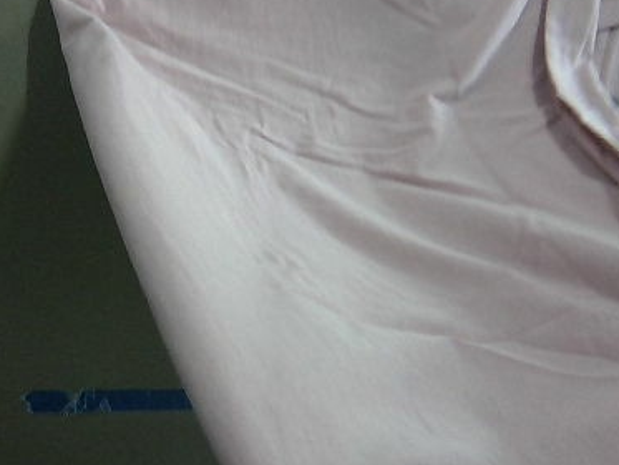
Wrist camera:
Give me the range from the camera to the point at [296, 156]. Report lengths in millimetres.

364 millimetres

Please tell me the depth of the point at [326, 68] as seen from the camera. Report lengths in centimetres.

37.8 centimetres

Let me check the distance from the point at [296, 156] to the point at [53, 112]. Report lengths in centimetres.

11.3 centimetres

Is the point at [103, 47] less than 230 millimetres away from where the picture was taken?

No

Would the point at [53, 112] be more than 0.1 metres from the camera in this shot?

Yes

